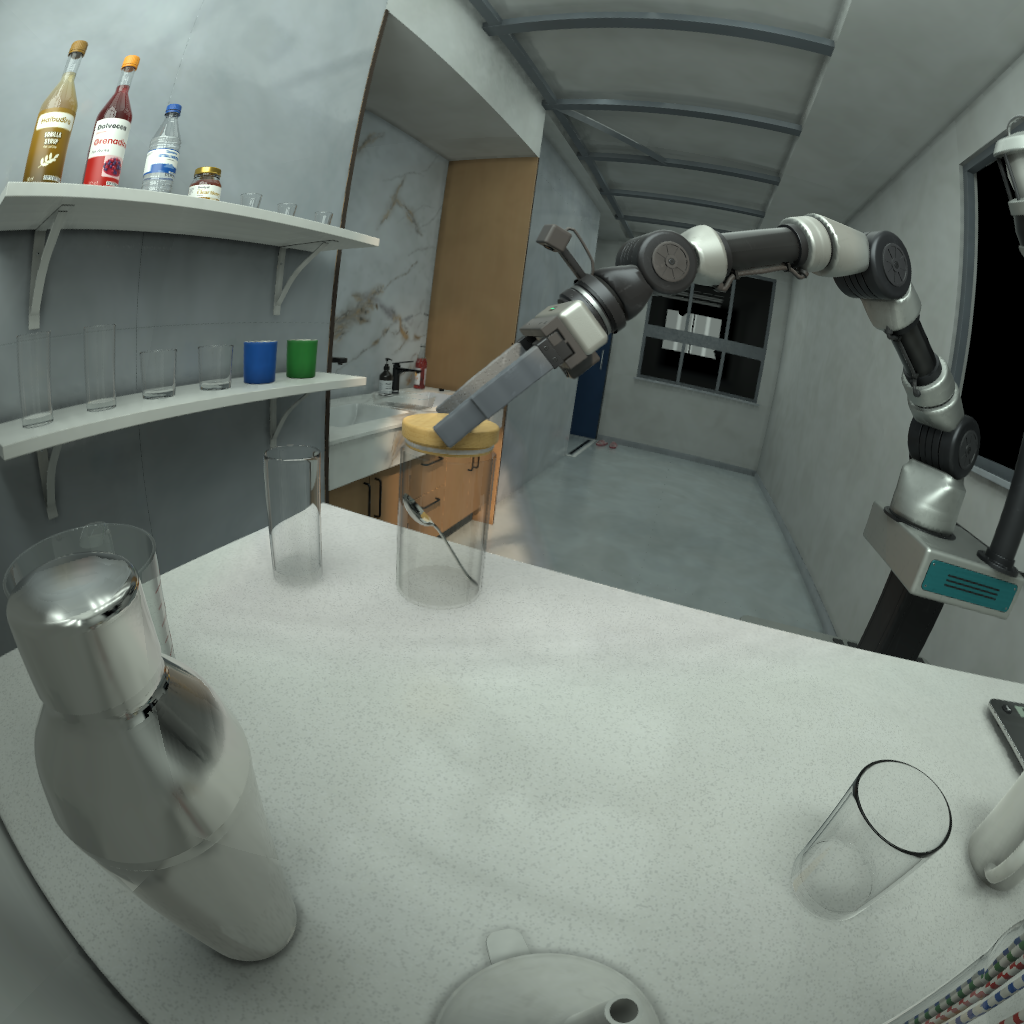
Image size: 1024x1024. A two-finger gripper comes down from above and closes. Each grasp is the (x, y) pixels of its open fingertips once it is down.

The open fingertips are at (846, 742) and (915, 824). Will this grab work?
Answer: No

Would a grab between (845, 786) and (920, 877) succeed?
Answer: Yes

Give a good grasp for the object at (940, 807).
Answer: [[836, 791], [922, 875]]

